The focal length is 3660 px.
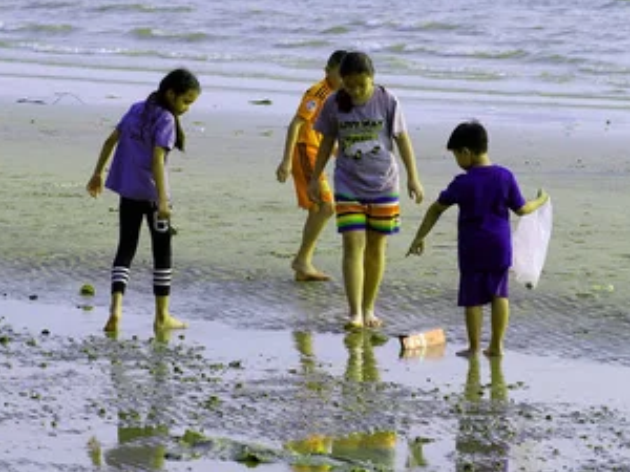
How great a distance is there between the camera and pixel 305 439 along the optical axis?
12465 mm

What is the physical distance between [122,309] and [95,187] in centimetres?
60

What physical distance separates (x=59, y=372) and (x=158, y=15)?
56478 millimetres

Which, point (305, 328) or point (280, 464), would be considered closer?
point (280, 464)

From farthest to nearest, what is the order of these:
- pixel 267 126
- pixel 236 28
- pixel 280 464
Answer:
pixel 236 28 → pixel 267 126 → pixel 280 464

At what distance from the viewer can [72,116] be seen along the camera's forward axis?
33925 millimetres

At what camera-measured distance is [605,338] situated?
16.0m

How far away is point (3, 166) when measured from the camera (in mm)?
26152

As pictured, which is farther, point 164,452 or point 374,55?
point 374,55

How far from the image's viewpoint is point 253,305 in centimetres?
1738

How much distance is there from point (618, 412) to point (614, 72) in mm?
35667

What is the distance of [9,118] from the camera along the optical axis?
109ft

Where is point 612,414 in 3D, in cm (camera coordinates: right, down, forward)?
(108, 65, 1325)

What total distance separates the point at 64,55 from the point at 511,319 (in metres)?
36.6

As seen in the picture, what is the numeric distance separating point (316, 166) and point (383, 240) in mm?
634

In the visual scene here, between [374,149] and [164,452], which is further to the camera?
[374,149]

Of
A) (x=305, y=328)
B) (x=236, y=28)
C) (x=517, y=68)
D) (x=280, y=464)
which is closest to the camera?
(x=280, y=464)

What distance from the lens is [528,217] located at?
1622cm

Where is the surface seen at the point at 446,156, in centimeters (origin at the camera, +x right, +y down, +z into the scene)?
(101, -61, 2803)

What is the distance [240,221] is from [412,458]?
979 centimetres

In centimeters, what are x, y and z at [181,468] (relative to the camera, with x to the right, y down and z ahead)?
(-42, 74, 1161)

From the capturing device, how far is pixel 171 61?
168 feet

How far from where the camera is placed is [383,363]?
49.5ft
